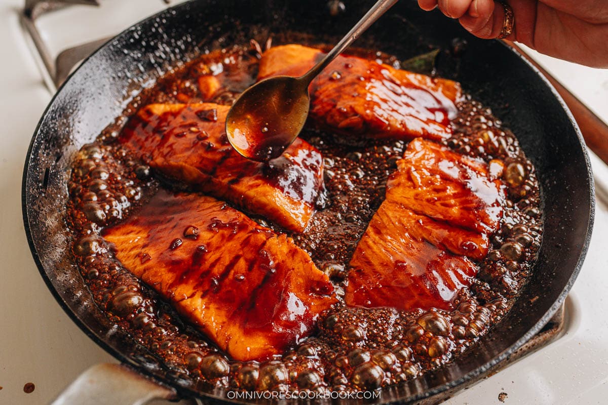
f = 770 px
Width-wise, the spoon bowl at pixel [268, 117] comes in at 3.8 centimetres.
